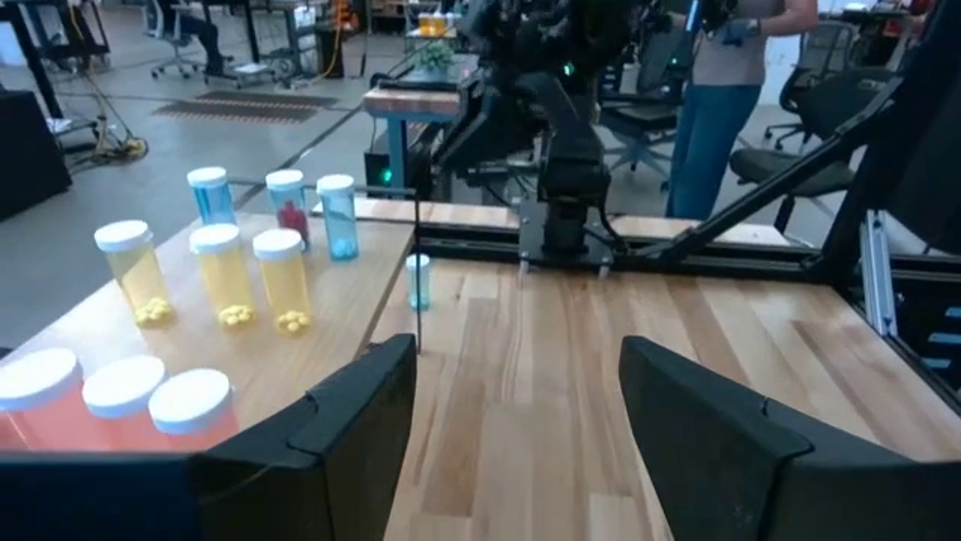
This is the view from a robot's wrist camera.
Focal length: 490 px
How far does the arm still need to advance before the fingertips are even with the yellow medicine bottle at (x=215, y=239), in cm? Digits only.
17.2
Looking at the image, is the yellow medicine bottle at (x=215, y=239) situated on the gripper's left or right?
left
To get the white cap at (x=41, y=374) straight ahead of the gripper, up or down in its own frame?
down
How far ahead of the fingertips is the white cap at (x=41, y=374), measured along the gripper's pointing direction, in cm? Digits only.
6.1
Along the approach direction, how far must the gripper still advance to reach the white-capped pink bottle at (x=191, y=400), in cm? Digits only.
5.1
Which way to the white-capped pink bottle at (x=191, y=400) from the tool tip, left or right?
left
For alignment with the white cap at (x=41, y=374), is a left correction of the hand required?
yes
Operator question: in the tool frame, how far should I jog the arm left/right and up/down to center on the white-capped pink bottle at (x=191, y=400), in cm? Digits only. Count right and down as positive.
(-11.6, 4.7)
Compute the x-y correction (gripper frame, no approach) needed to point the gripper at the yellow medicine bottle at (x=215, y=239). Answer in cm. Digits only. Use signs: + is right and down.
(-16.5, 2.1)
